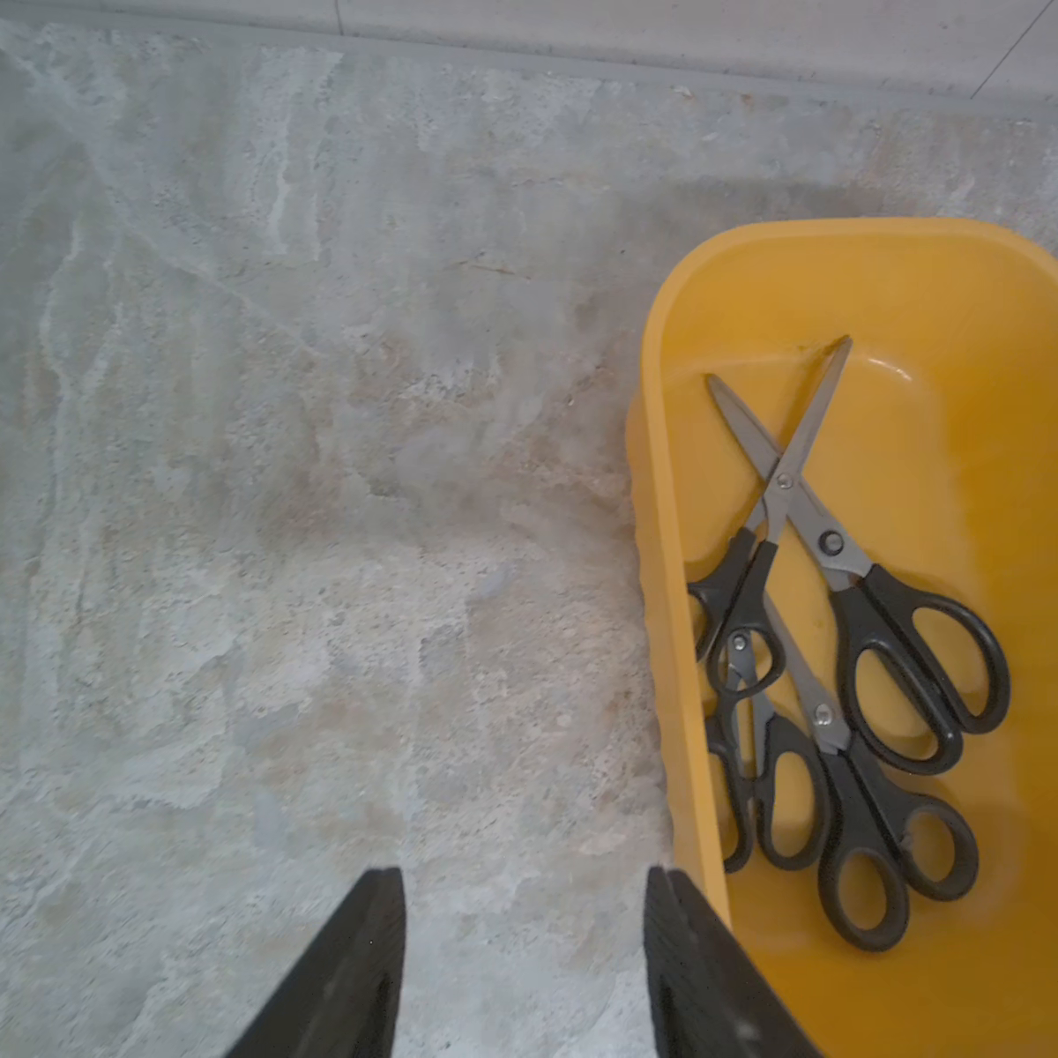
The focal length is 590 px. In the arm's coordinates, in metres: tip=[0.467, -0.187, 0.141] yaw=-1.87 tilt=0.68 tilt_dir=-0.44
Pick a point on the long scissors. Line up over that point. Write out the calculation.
Long scissors: pixel (878, 604)
Where the gripper would land: (494, 769)
Error right in the picture ≈ 0.151 m
Error up in the picture ≈ 0.058 m
Picture right, in the arm's axes = (cos(yaw), sin(yaw)) = (cos(-1.87), sin(-1.87)) = (-0.295, -0.956)
Picture up, in the arm's axes = (-sin(yaw), cos(yaw)) = (0.956, -0.295)
Move = error right × picture right + error up × picture up = 0.151 × (-0.295, -0.956) + 0.058 × (0.956, -0.295) = (0.011, -0.161) m
Target = tip + move = (0.467, -0.187) + (0.011, -0.161) = (0.478, -0.348) m
Distance to move = √(0.011² + (-0.161)²) = 0.161 m
Already lined up (within 0.02 m)? 0.161 ≥ 0.02, so no
